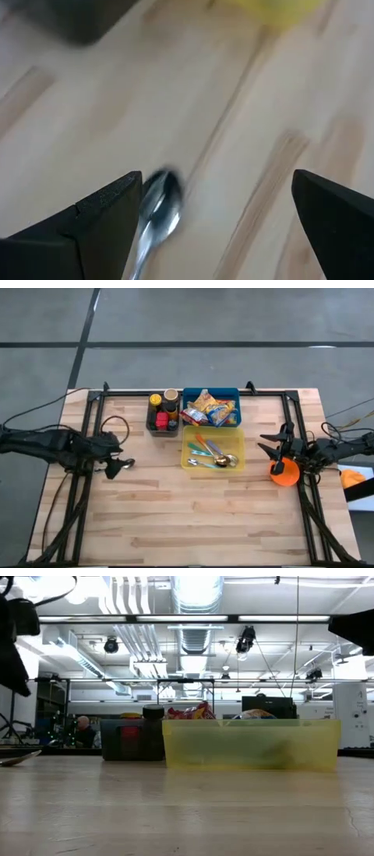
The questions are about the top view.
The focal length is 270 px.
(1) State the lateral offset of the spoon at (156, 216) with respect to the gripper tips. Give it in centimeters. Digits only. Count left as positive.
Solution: 3.8
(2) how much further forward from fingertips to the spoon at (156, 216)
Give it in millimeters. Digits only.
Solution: 70
